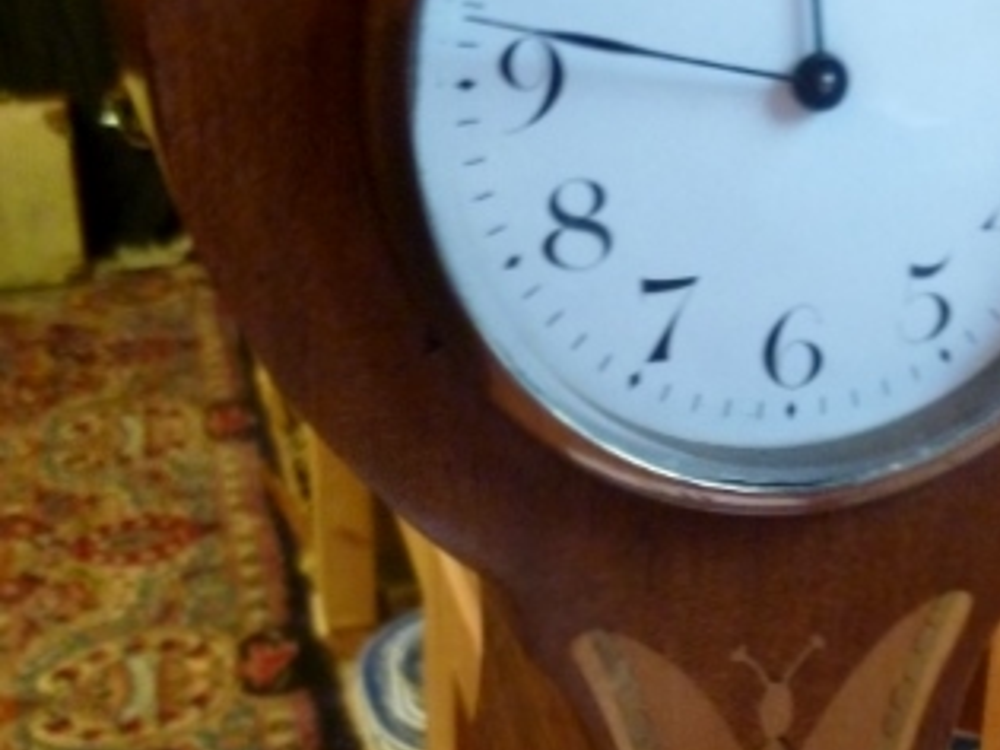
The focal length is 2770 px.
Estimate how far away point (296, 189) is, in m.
0.277
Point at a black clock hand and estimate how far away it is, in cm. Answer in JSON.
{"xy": [801, 81], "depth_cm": 28.1}
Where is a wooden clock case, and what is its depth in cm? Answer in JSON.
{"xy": [646, 595], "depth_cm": 30.1}
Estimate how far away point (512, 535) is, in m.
0.296
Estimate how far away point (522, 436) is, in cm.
29.0
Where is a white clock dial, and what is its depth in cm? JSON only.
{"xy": [801, 52], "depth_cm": 28.2}
